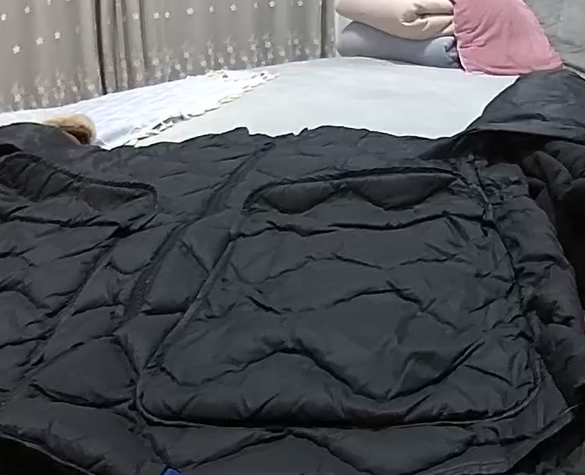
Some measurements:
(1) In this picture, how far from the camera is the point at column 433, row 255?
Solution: 13.3 inches.
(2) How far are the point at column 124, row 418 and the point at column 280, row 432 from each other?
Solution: 3.2 inches.
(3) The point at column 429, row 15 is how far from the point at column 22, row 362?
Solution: 69.7 inches.
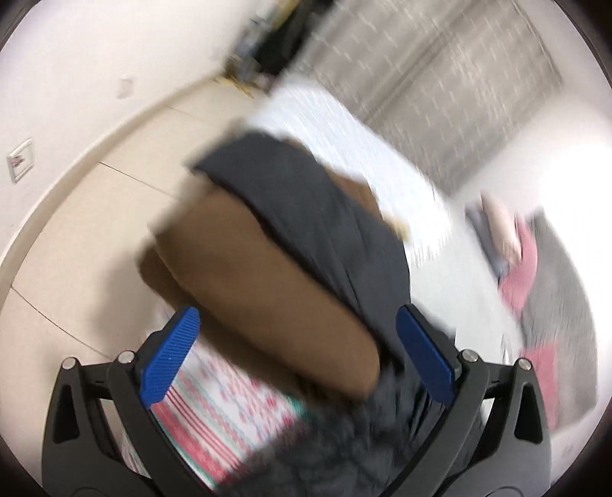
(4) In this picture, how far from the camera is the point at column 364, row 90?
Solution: 65.6 inches.
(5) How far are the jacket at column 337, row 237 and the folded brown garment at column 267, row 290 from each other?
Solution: 4.2 inches.
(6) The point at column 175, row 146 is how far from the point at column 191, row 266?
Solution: 40.3 inches.
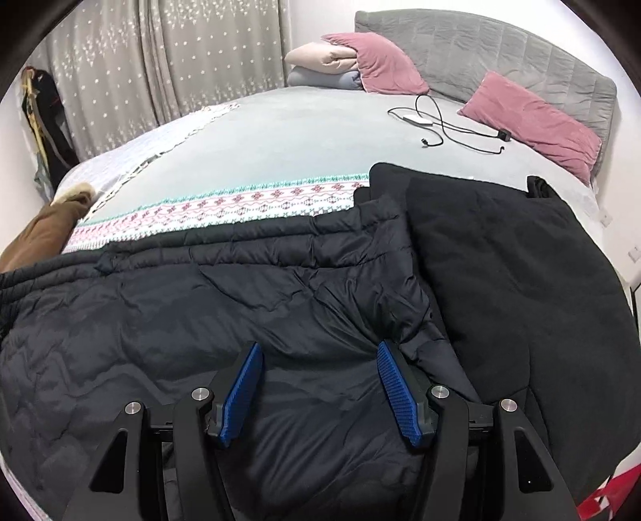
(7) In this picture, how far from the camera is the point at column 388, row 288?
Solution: 5.3 inches.
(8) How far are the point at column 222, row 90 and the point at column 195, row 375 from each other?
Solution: 99.1 inches.
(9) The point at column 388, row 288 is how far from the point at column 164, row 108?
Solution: 95.6 inches.
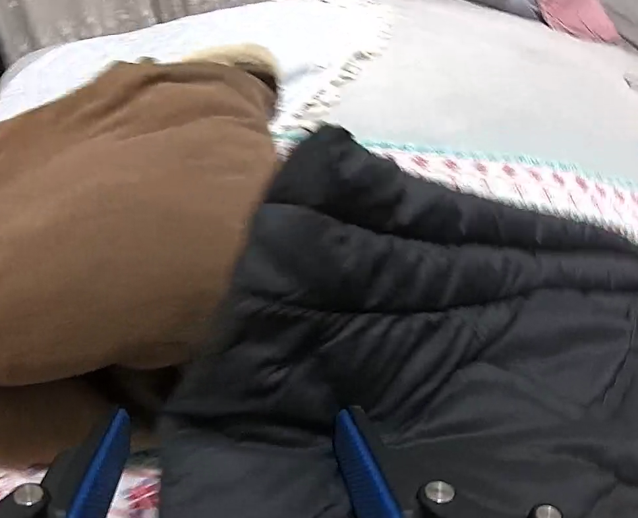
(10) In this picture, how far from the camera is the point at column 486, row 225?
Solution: 6.6 inches.
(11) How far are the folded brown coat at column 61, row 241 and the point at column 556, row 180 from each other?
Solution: 15.7 inches.
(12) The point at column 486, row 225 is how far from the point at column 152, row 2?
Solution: 83.4 inches.
